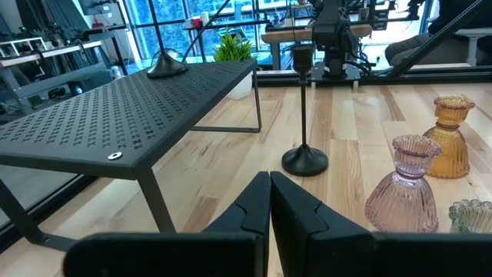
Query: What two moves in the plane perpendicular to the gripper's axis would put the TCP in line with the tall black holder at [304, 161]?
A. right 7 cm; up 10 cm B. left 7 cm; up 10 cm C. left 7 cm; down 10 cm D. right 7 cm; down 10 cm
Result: D.
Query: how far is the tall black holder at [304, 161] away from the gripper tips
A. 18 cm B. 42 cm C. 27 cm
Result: C.
